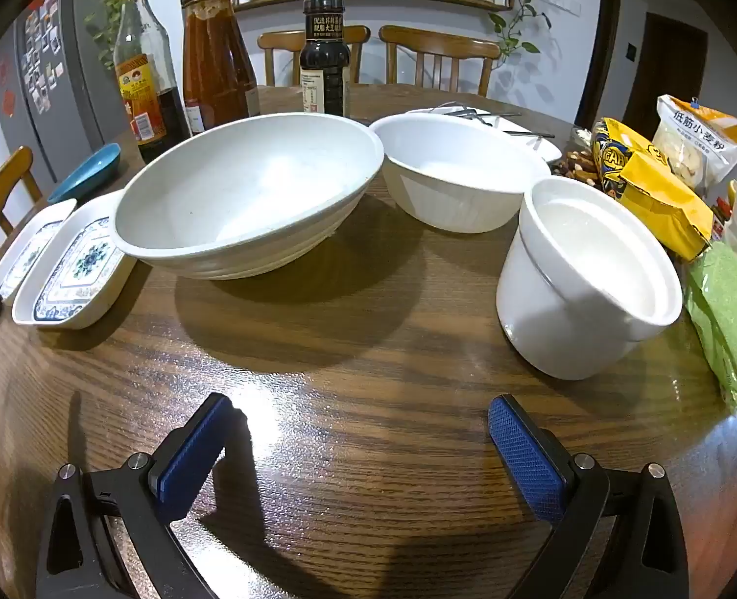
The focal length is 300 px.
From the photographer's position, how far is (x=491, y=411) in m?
0.10

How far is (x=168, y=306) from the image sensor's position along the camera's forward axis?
142 mm

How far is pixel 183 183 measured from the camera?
0.16m

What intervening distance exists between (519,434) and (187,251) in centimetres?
12.1

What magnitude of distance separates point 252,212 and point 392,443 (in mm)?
159

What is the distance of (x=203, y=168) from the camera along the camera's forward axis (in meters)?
0.16

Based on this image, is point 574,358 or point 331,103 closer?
point 574,358

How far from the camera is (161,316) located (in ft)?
0.45

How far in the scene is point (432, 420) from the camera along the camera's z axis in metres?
0.11

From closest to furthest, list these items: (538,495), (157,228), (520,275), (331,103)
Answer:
(538,495), (520,275), (157,228), (331,103)

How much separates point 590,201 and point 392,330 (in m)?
0.12

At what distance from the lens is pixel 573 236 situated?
0.13 meters

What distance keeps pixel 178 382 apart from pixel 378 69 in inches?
53.43

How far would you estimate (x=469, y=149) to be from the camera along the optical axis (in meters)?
0.20

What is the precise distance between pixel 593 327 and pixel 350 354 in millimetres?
98

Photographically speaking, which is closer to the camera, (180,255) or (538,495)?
(538,495)

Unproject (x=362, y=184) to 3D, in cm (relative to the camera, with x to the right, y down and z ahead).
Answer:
(-0.2, -4.3, 10.7)

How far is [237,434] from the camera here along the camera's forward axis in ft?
0.34

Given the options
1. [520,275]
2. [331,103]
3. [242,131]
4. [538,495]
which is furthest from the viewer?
[331,103]

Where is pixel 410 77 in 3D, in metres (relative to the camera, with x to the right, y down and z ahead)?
(0.168, -0.866, 0.939)

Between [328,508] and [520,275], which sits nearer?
[328,508]

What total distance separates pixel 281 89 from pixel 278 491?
0.60 metres

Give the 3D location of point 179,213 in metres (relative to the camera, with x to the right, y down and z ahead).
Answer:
(-0.115, -0.053, 0.153)
